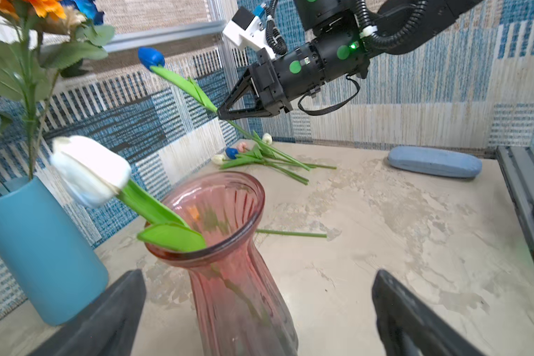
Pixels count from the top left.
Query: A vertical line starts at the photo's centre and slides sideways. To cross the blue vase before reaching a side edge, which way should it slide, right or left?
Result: Left
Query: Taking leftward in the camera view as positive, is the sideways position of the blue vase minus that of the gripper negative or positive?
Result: Positive
